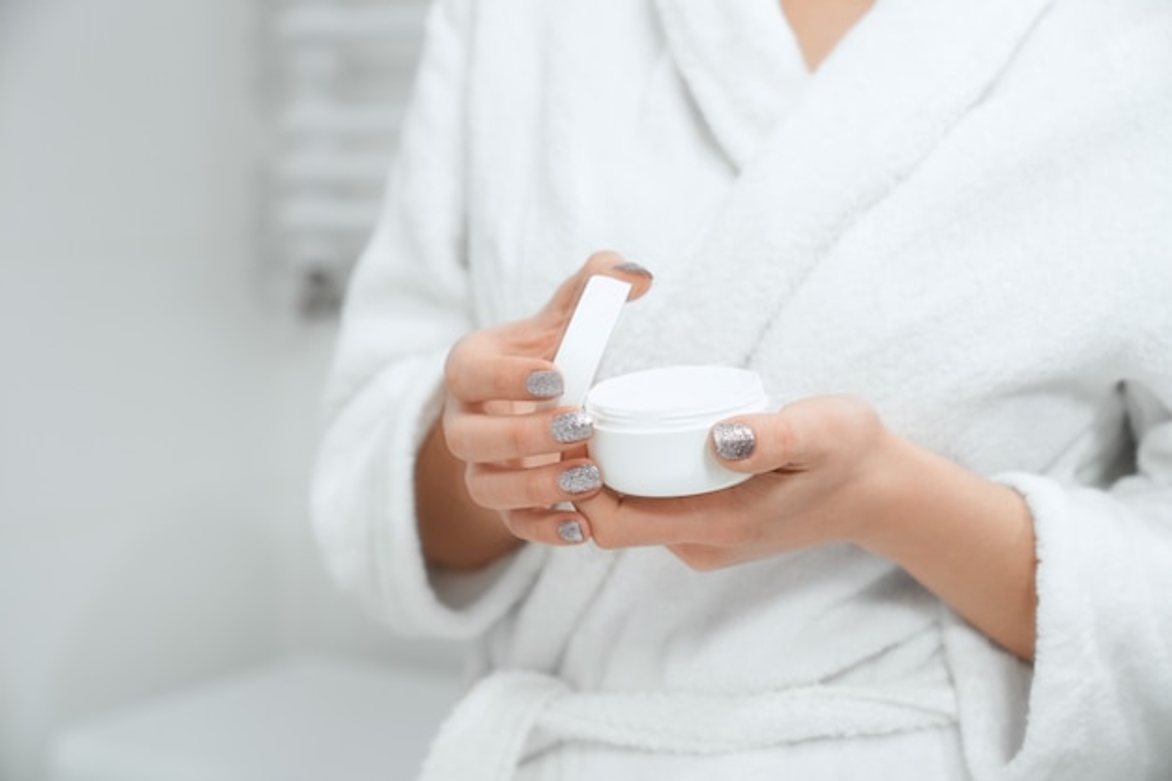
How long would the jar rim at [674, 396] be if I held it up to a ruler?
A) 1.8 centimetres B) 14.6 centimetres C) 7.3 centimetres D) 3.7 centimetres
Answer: C
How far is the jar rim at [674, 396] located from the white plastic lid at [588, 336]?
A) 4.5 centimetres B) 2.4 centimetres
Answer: A
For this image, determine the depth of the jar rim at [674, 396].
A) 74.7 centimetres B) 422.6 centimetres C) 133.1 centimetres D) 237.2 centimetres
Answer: A
